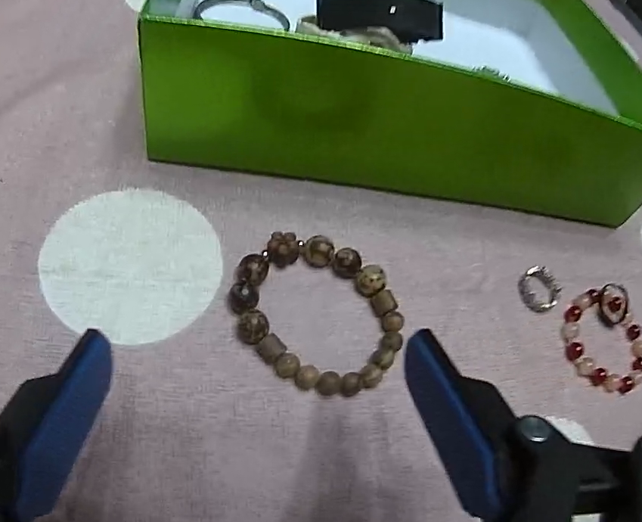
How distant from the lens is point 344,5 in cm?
20.4

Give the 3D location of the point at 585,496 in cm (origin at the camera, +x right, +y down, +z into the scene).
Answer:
(4.8, 4.3, 6.6)

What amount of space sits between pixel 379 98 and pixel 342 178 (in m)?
0.048

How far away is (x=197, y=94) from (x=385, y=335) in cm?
11.5

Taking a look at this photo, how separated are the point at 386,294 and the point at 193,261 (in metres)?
0.075

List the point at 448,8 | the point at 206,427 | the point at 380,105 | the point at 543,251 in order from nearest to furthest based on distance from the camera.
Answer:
the point at 206,427, the point at 380,105, the point at 543,251, the point at 448,8

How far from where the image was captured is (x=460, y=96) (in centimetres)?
16.3

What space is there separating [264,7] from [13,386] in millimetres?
260

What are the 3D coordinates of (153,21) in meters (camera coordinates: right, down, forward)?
(-0.054, -0.079, 0.131)

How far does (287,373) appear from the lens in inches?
6.21

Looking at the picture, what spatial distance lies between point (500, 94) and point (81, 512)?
0.682 ft

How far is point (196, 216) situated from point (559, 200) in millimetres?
182

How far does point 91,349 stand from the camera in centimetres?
9.6

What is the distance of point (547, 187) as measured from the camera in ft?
0.698

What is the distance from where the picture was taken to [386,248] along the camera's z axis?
0.651 feet

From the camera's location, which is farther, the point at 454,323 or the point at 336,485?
the point at 454,323

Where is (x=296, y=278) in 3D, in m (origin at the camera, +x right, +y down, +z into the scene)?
(-0.009, 0.007, 0.181)

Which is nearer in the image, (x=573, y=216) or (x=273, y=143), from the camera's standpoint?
(x=273, y=143)

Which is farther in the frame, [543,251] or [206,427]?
[543,251]

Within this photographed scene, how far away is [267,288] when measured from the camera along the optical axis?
17.6 cm

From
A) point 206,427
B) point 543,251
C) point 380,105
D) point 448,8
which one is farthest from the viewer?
point 448,8

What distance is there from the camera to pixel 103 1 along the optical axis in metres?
0.247

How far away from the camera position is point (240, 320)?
0.526ft
